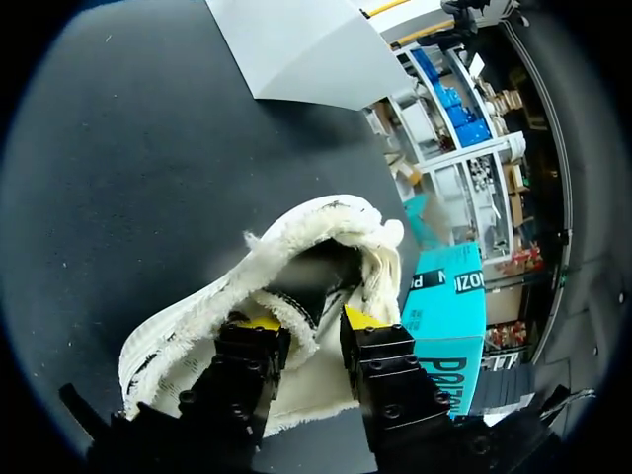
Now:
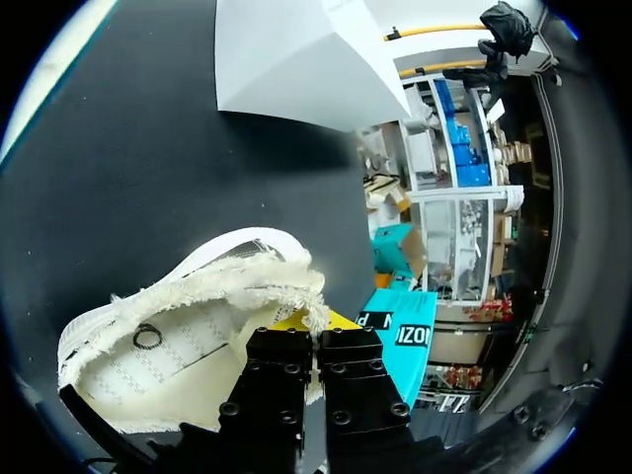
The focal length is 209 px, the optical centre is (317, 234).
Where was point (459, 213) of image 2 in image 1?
[469, 173]
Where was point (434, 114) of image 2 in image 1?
[419, 83]
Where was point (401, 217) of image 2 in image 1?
[415, 190]
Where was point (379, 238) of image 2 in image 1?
hidden
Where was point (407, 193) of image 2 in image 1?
[415, 165]
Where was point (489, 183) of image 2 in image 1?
[489, 136]
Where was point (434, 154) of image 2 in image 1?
[430, 122]
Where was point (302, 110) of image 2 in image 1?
[325, 91]
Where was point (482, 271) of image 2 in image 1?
[504, 224]
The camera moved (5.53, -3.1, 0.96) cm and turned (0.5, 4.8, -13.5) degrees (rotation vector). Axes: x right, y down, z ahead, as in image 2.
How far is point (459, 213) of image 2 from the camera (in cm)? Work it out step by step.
In image 1: (469, 173)
Lens distortion: too large to triangulate
Estimated depth: about 168.5 cm
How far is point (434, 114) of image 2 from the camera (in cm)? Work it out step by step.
In image 1: (419, 83)
Lens distortion: too large to triangulate
Estimated depth: about 161.1 cm
